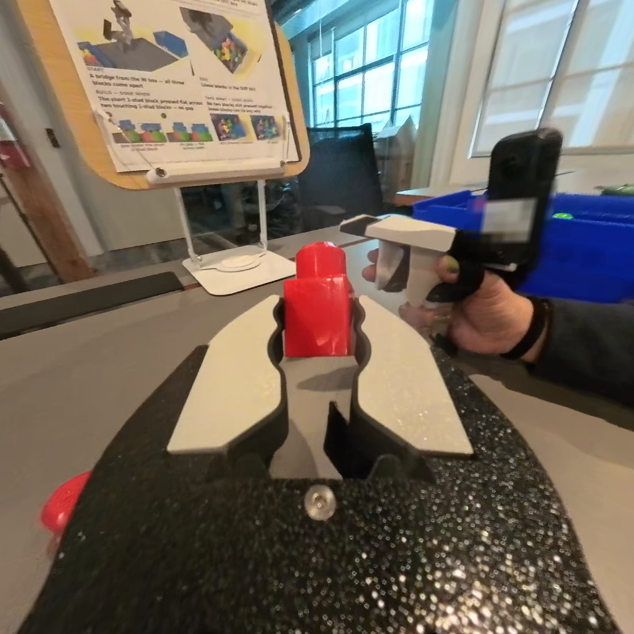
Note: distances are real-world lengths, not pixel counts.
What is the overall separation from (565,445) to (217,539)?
0.239 metres

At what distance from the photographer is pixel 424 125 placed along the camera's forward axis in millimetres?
3678

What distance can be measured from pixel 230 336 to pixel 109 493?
5.3cm

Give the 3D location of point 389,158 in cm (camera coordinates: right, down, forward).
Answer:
(105.0, -227.8, 383.6)

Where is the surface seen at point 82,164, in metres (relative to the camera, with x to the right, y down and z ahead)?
(-2.397, -1.555, 2.714)

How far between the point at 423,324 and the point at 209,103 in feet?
1.438

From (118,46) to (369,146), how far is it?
123.2cm

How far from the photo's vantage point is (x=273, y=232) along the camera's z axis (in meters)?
3.207

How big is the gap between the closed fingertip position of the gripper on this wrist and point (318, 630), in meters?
0.119

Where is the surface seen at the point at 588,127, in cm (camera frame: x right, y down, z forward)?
(286.9, -199.7, 281.0)

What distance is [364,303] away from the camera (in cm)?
11.8

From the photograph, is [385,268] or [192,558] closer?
[192,558]

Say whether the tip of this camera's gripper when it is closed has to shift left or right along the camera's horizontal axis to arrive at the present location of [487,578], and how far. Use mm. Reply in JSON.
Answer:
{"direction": "right", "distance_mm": 25}

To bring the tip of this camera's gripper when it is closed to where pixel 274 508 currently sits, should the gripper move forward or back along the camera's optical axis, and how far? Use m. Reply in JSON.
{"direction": "back", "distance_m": 0.095}

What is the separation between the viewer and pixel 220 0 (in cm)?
38.3

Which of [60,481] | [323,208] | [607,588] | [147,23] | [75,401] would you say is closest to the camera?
[607,588]

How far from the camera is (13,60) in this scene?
2.210 meters

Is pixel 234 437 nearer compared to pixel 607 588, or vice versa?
pixel 234 437

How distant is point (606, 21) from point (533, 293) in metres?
4.263

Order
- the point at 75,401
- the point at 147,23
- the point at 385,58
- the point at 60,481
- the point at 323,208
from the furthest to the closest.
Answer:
the point at 385,58
the point at 323,208
the point at 147,23
the point at 75,401
the point at 60,481

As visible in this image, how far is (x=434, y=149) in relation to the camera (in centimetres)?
376.0

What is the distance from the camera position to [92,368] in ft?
0.893

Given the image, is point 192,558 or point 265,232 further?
point 265,232

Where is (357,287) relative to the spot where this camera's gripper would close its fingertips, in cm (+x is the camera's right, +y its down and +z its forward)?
(6.3, -3.8, 27.1)

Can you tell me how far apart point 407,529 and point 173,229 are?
4055mm

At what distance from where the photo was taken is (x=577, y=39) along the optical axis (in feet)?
8.805

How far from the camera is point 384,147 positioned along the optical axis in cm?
382.7
